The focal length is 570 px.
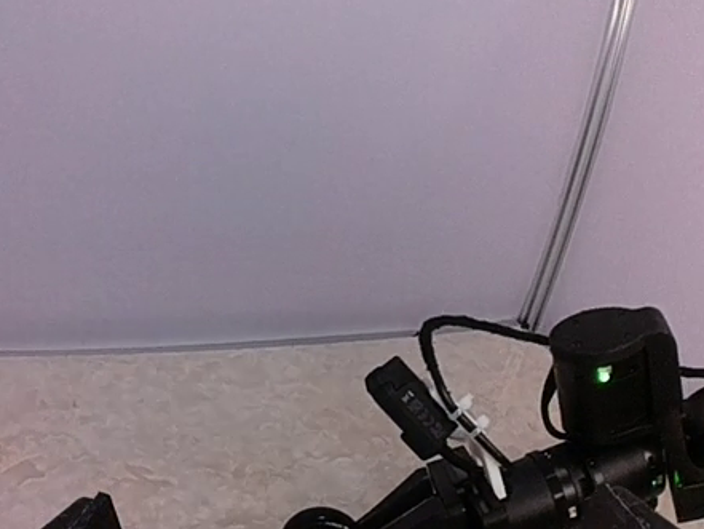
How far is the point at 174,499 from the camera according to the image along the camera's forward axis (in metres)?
0.47

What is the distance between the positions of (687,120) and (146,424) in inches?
32.85

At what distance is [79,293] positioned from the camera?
63.4cm

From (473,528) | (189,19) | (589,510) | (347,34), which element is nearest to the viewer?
(589,510)

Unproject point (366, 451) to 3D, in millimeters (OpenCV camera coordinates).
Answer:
(16, 203, 593)

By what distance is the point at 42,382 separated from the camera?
22.11 inches

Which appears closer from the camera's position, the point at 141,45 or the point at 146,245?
the point at 141,45

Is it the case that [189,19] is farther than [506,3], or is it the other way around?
[506,3]

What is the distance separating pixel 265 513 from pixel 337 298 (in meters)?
0.38

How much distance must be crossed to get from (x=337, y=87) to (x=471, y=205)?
0.974 ft

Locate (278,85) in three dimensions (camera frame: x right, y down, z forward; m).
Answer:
(-0.086, -0.210, 0.637)

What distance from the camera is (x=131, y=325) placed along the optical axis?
68.5cm

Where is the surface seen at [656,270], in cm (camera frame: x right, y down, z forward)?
(47.2, 1.2, 78.8)

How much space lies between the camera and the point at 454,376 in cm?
77.1

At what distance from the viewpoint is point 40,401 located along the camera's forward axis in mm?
532

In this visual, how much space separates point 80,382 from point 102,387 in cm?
2.8

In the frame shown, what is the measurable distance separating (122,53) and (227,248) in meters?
0.27

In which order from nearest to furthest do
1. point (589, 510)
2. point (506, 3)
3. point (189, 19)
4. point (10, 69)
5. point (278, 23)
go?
point (589, 510) → point (10, 69) → point (189, 19) → point (278, 23) → point (506, 3)

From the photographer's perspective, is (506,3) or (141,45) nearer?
(141,45)

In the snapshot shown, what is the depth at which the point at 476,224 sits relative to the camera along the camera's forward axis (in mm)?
870

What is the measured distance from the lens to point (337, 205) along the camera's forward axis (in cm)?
74.4

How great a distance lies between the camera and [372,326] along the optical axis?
34.07 inches

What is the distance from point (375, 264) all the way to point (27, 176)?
19.07 inches
